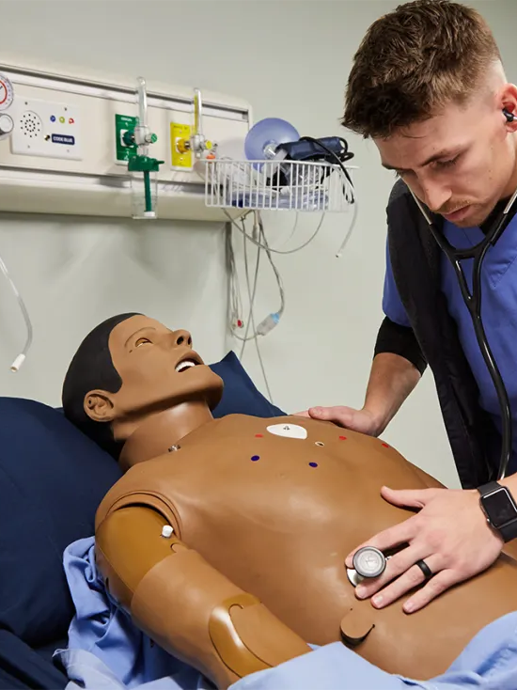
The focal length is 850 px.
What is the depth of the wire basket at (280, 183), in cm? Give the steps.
Edge pixels: (204, 183), (353, 187)
Actual size ~ 33.4 cm
Apparent size = sqrt((353 - 204)**2 + (187 - 183)**2) = 149 px
Depth = focal length * actual size / apparent size = 850 * 33.4 / 149 = 190.5 cm
